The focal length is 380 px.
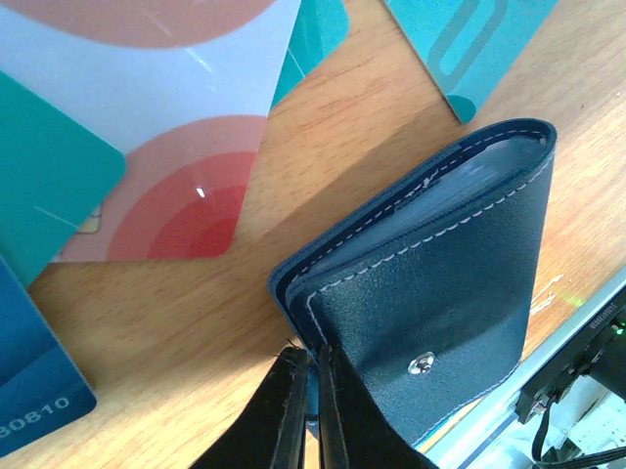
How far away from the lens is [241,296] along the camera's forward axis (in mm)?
82

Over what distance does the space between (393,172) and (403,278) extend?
0.025 metres

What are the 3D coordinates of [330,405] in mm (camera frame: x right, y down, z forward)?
(4, 32, 70)

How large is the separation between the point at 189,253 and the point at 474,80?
7.5 centimetres

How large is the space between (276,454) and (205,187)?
0.137 feet

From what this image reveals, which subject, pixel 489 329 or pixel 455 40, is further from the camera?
pixel 489 329

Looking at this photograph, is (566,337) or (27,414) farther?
(566,337)

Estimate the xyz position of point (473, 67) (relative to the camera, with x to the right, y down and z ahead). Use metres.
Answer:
(0.037, -0.037, 0.086)

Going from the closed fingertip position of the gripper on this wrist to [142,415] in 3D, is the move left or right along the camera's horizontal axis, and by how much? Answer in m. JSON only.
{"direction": "left", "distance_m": 0.037}

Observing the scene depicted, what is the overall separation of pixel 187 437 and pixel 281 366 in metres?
0.039

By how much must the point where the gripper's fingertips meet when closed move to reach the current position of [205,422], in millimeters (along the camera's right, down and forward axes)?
(-27, 15, 2)

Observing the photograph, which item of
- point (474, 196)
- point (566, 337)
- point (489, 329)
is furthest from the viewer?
point (566, 337)

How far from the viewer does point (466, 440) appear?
0.286m

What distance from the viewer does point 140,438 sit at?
8.7 cm

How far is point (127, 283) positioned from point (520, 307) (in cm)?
11.3

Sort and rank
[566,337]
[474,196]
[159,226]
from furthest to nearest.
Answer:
1. [566,337]
2. [474,196]
3. [159,226]

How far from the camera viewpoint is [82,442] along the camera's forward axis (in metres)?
0.077

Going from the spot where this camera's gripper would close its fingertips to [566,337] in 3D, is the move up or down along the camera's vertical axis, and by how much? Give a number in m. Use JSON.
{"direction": "down", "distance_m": 0.051}

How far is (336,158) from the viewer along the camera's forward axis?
78mm

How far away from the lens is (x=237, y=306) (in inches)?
3.27

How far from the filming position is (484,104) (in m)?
0.096

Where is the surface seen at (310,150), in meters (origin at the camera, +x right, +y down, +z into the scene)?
(0.000, -0.015, 0.073)

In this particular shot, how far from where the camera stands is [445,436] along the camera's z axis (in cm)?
27.0

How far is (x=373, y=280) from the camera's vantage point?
8.1 cm

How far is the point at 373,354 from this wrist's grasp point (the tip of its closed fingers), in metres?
0.015

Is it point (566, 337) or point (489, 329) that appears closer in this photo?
point (489, 329)

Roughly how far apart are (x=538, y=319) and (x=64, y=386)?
25.0cm
